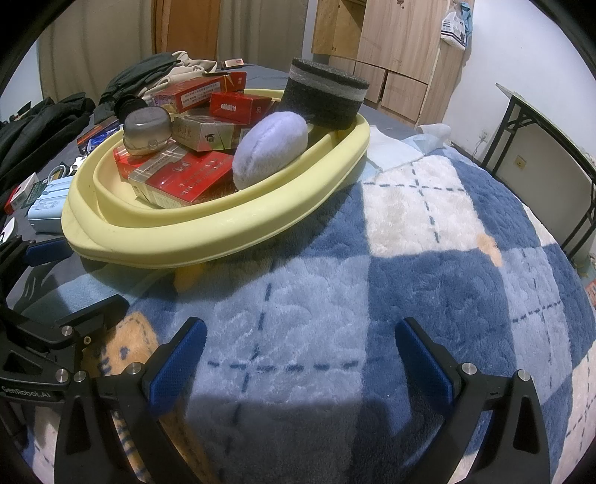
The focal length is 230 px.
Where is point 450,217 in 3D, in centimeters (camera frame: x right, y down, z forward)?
(11.8, -3.6, 15.1)

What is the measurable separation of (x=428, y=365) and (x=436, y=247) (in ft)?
0.30

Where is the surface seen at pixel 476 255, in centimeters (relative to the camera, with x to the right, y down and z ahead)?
(12.8, -0.6, 13.1)

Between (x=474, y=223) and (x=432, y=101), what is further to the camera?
(x=432, y=101)

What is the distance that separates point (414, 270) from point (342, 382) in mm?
77

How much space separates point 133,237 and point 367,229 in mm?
135

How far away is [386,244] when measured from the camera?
0.14 meters

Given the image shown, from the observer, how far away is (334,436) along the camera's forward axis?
7.9 cm

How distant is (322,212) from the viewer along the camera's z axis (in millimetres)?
154

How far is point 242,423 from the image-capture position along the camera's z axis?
8.2 centimetres

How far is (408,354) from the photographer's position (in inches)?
3.58

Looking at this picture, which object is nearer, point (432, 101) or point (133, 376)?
point (133, 376)

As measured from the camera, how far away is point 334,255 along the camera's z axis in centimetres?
13.4

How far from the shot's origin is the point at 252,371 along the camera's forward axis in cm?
9.6

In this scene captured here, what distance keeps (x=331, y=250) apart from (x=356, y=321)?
4.5 cm

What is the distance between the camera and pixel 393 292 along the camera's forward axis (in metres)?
0.12

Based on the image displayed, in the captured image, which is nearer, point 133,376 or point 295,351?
point 133,376

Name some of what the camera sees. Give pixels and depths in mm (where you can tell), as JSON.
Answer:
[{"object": "dark foam block", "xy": [324, 97]}, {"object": "lilac plush ball", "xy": [272, 149]}, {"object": "blue checked blanket", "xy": [428, 279], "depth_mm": 123}, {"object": "yellow basin", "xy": [224, 238]}]
